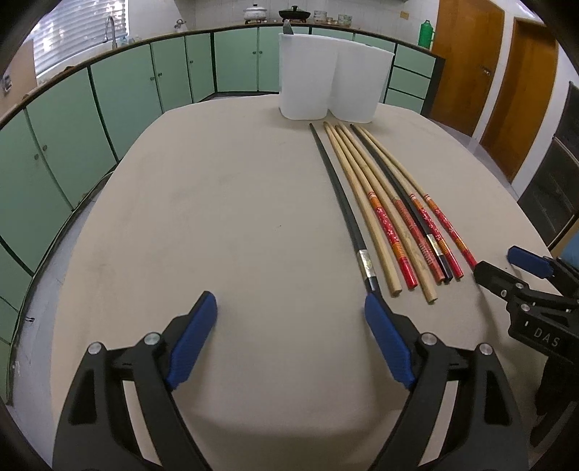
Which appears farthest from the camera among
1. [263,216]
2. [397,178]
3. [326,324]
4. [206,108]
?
[206,108]

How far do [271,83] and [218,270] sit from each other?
2185 mm

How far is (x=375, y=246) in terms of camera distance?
0.467 feet

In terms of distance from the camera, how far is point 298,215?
0.516ft

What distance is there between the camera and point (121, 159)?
1.034 m

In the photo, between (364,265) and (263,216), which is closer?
(364,265)

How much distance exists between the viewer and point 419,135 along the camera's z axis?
28.0 cm

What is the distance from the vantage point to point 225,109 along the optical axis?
0.296 m

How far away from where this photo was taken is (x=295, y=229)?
149 millimetres

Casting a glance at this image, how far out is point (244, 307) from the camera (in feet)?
0.376

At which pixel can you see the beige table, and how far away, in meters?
[216,217], 0.154 meters

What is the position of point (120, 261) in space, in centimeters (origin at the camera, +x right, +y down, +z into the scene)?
(-12.4, 1.8, 12.6)

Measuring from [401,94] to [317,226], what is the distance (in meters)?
2.091

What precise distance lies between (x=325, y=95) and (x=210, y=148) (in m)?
0.161

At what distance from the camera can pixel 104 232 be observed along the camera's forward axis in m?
0.141

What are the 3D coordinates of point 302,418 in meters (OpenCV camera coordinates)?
(0.005, 0.086, 0.080)

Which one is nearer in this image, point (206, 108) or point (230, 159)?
point (230, 159)

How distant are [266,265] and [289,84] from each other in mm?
225
